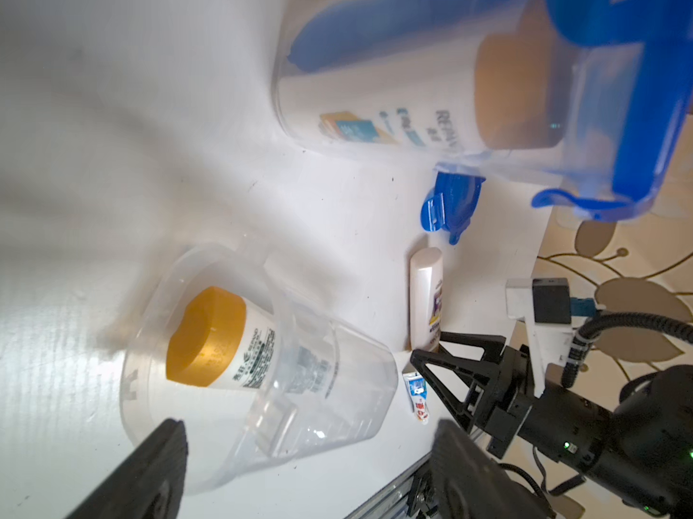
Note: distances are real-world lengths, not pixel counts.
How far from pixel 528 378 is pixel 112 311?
33.7 cm

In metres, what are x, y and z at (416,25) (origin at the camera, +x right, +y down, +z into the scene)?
(0.022, -0.071, 0.105)

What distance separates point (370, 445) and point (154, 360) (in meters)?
0.274

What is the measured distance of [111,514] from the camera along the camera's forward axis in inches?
2.26

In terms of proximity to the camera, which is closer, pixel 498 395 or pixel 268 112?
pixel 268 112

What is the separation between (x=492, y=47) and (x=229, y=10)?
0.108 m

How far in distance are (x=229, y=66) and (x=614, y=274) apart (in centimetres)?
81.2

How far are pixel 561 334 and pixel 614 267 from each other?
1.727 feet

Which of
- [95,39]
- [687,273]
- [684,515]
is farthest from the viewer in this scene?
[687,273]

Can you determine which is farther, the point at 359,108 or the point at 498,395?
the point at 498,395

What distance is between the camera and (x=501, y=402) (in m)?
0.311

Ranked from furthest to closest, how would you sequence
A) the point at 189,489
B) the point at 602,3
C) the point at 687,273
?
1. the point at 687,273
2. the point at 189,489
3. the point at 602,3

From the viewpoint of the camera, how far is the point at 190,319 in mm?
139

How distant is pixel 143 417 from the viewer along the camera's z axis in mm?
148

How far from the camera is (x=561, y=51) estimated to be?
79mm

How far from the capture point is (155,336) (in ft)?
0.467

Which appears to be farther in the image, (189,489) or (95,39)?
(189,489)

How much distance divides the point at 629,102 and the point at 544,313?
26.4cm

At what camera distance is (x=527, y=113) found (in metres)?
0.091

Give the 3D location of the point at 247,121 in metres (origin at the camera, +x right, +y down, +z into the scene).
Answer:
(-0.049, -0.062, 0.149)

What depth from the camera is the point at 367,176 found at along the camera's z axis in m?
0.228

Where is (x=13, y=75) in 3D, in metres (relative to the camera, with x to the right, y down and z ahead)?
(-0.103, -0.054, 0.086)

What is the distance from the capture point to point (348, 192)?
218mm
